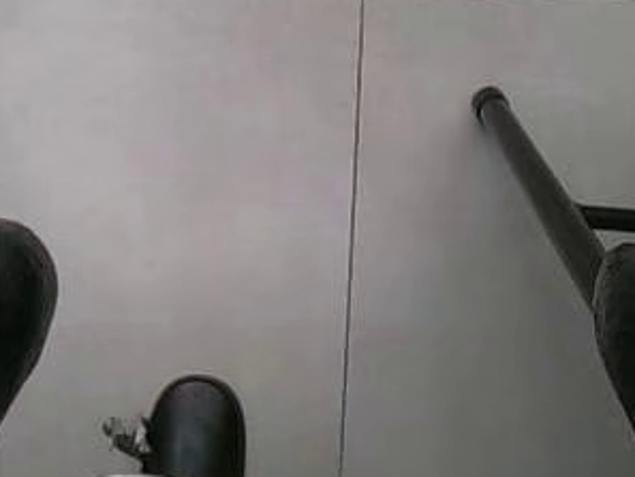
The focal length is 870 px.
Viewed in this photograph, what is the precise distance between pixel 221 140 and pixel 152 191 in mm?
63

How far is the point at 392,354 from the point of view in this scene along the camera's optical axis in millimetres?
638

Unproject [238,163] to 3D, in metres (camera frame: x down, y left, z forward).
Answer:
(-0.056, 0.059, 0.636)

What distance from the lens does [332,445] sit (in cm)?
63.3

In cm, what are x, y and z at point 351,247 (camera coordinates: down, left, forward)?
(0.6, -2.4, 64.0)

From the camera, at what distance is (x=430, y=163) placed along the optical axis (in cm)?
64.9

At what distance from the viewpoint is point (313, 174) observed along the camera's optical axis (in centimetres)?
64.0

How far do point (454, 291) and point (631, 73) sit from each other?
0.705ft

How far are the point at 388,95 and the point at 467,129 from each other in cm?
6.5

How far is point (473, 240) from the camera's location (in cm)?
64.7

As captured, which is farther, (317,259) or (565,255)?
(317,259)

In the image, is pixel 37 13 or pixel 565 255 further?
pixel 37 13

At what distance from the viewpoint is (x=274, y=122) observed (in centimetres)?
63.9

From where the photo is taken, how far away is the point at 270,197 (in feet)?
2.091

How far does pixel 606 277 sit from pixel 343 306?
0.535 meters

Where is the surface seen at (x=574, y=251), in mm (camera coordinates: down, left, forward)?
(6, -137, 476)

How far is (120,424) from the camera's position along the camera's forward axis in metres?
0.621

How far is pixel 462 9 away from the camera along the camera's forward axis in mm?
656

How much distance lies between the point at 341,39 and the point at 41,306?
1.864 ft

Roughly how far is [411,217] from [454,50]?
0.131m
